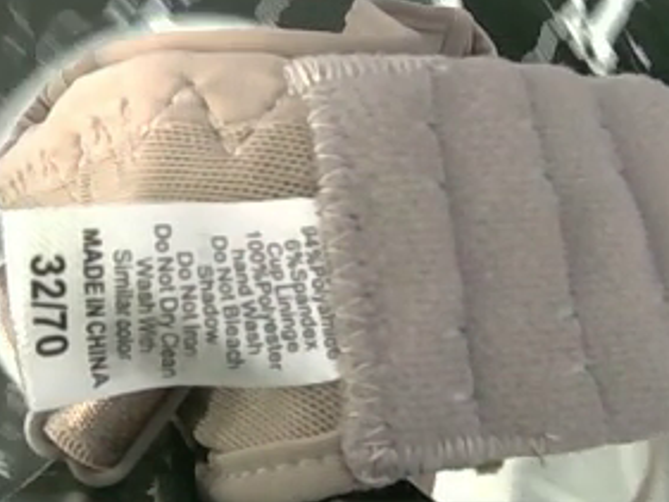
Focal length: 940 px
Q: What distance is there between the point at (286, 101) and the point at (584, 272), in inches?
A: 1.5 inches
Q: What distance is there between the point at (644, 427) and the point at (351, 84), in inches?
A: 1.9 inches
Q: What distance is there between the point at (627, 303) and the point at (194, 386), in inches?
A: 2.0 inches
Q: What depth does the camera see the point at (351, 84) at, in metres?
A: 0.106 metres
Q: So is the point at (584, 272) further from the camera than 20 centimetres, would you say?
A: No
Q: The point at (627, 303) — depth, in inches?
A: 4.3 inches
